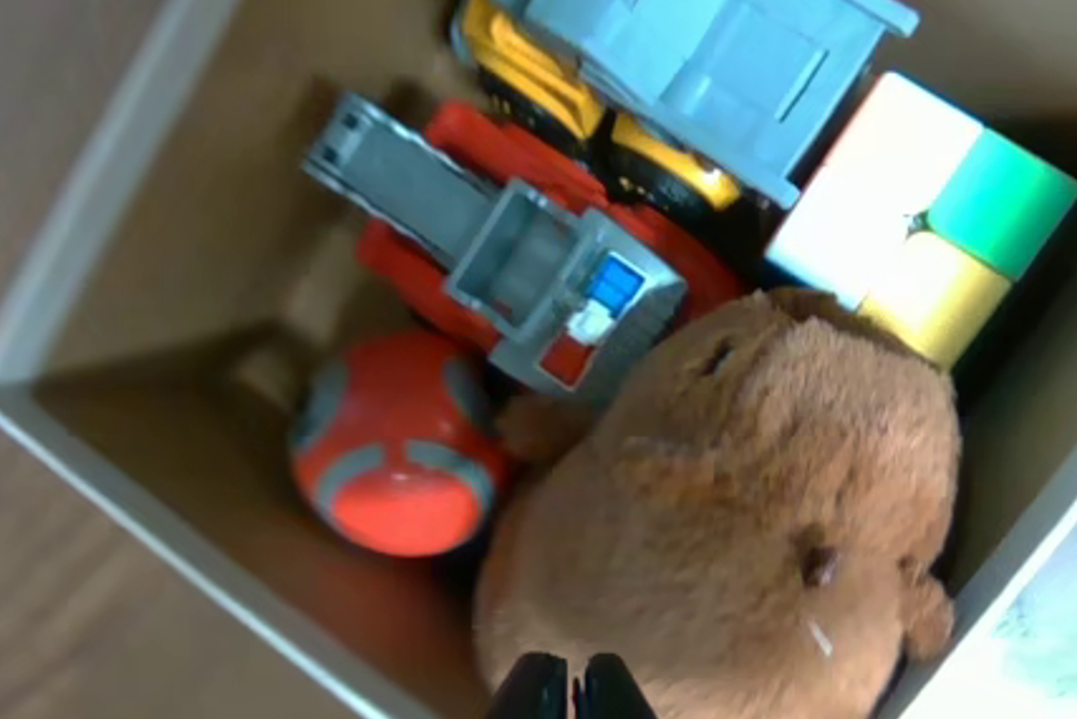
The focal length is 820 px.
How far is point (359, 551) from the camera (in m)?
0.207
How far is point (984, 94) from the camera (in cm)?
19.0
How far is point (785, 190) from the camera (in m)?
0.171
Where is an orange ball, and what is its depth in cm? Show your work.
Pixel: (397, 455)
Opposite edges: (359, 347), (432, 554)
Apparent span = sqrt((432 - 359)**2 + (554 - 347)**2) = 219 px
Physical span ~ 5.4 cm
Distance = focal length * physical span / apparent span = 820 * 5.4 / 219 = 20.2 cm
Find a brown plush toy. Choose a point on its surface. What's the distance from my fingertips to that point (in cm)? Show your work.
Where the fingertips would meet: at (550, 697), depth ~ 9.5 cm
Brown plush toy: at (717, 543), depth ~ 13.4 cm
Forward = object depth - fingertip depth = 13.4 - 9.5 = 3.9 cm
Right of the fingertips ~ 2.7 cm
Down from the fingertips ~ -1.1 cm
Straight-line distance = sqrt(forward**2 + right**2 + down**2) = sqrt(3.9**2 + 2.7**2 + (-1.1)**2) = 4.9 cm
